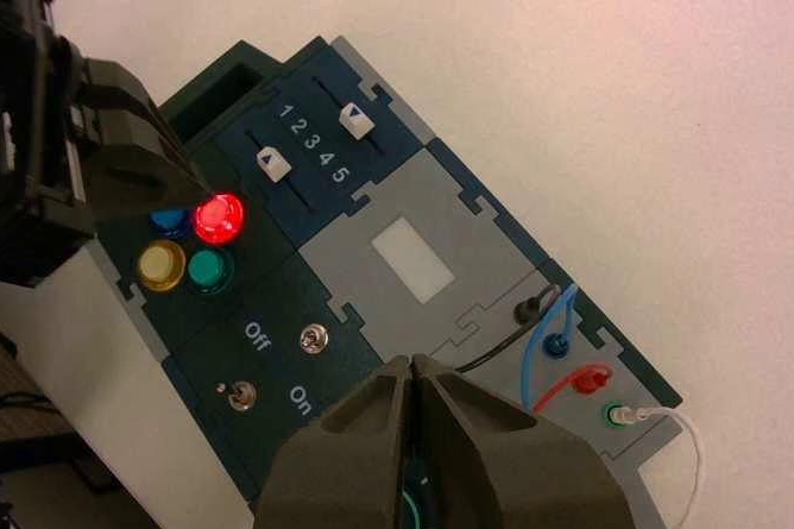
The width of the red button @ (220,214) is 2.9 centimeters.
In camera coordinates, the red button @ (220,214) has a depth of 31.1 centimeters.
